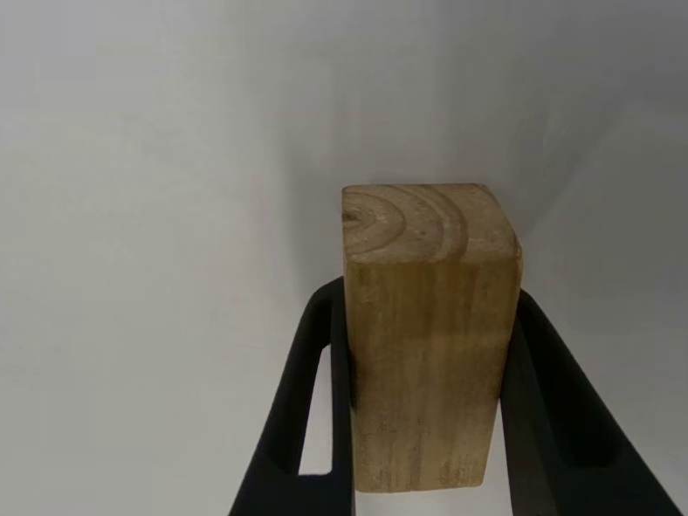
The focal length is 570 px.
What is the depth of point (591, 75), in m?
0.105
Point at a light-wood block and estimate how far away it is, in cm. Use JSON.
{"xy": [427, 340], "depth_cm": 9.8}
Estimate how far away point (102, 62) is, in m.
0.115
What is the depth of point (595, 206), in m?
0.118
